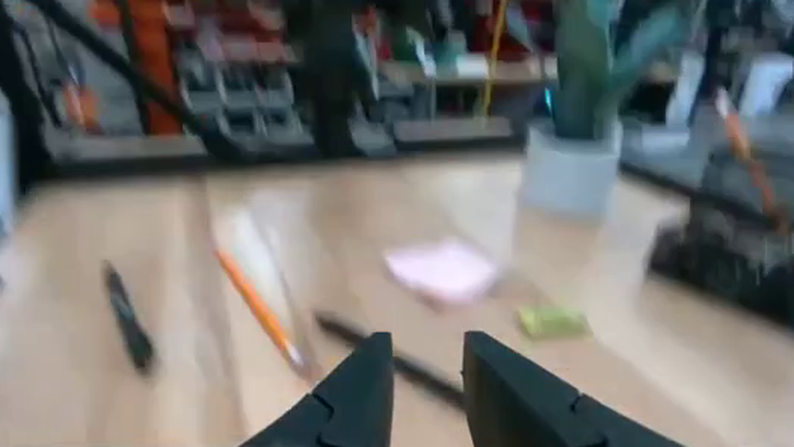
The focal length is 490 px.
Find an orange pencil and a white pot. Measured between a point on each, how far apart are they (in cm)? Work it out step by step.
Orange pencil: pixel (260, 310), depth ≈ 34.1 cm
White pot: pixel (572, 166), depth ≈ 50.2 cm
Difference in the image plane ≈ 31.4 cm
Depth difference = 50.2 - 34.1 = 16.1 cm
Distance = √(difference in the image plane² + depth difference²) = √(31.4² + 16.1²) = 35.3 cm
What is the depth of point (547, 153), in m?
0.512
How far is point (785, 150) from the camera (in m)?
0.361
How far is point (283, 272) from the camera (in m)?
0.398
